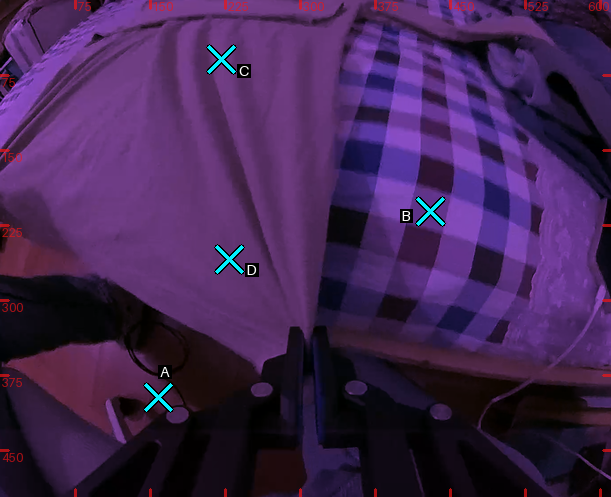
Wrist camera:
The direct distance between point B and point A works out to 83 cm.
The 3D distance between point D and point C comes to 15 cm.
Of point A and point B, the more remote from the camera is point A.
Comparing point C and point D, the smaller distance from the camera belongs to point D.
